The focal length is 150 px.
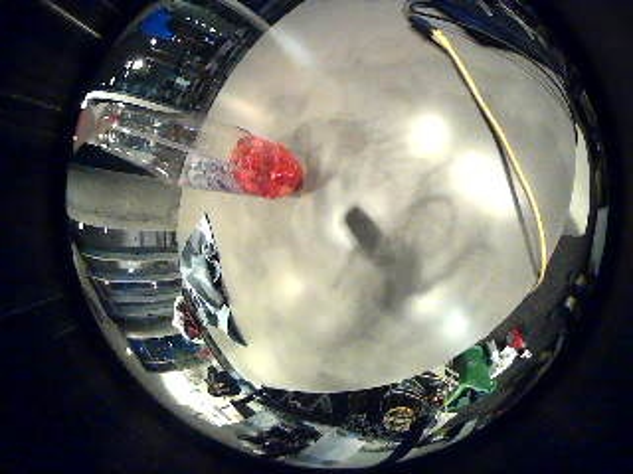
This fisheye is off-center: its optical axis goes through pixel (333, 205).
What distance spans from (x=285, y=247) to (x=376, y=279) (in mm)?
114

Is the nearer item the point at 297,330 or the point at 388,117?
the point at 388,117

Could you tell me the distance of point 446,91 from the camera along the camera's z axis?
10.6 cm

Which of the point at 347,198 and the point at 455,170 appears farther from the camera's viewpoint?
the point at 347,198

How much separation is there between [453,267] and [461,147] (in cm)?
10.3

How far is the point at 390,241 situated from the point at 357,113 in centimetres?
13.6

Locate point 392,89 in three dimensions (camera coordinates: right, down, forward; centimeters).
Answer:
(6.0, -11.8, 13.2)

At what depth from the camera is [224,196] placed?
0.267 m

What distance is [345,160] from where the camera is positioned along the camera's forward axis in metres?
0.150

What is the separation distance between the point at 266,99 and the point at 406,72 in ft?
0.816

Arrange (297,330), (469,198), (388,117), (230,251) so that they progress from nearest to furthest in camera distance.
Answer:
(469,198) < (388,117) < (297,330) < (230,251)

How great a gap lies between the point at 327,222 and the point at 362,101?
5.46 inches

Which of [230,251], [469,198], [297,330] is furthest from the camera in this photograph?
[230,251]

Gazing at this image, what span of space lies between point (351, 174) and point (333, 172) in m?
0.020

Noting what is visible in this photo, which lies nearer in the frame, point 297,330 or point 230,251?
point 297,330

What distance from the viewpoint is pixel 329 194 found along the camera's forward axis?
154mm

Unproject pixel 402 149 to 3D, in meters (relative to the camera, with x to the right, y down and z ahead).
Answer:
(0.059, -0.045, 0.125)

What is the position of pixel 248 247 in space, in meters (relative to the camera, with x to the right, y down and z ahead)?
(-0.146, 0.082, 0.213)

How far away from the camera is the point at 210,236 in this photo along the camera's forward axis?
28.4cm

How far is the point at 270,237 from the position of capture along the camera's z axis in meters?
0.190

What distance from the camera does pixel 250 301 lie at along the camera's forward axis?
0.685 feet

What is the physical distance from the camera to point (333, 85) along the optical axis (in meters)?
0.168

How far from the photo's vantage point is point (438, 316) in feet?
0.304
